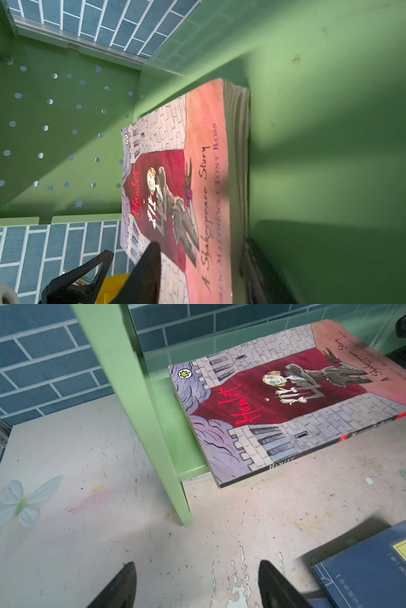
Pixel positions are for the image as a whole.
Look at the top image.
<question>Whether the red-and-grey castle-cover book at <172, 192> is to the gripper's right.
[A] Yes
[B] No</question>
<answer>B</answer>
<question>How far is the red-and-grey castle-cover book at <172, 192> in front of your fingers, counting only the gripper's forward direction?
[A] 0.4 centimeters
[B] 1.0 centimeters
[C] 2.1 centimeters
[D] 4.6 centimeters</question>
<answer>D</answer>
